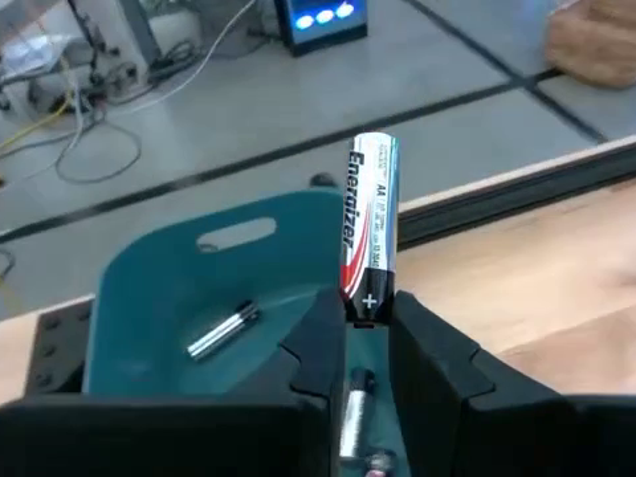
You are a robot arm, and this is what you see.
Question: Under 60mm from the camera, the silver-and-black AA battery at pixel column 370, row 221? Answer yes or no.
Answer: no

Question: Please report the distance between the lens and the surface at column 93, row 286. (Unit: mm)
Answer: Roughly 1455mm from the viewpoint.

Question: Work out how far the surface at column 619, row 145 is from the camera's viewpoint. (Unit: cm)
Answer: Somewhere near 34.0cm.

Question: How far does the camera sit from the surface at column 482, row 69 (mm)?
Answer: 2100mm or so.

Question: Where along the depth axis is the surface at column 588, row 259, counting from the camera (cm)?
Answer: Roughly 28.8cm from the viewpoint.

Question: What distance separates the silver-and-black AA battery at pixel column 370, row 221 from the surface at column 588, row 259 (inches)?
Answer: About 9.8in, straight-line.

